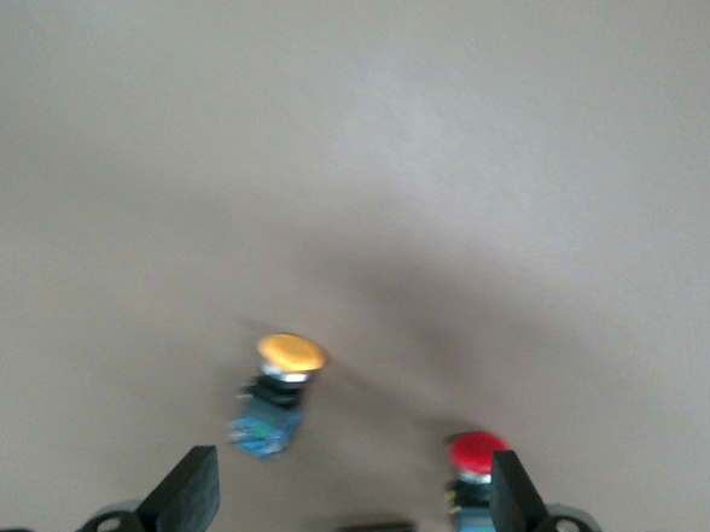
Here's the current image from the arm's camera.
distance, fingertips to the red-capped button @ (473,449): 0.16m
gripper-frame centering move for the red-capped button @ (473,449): 0.07m right, 0.06m down
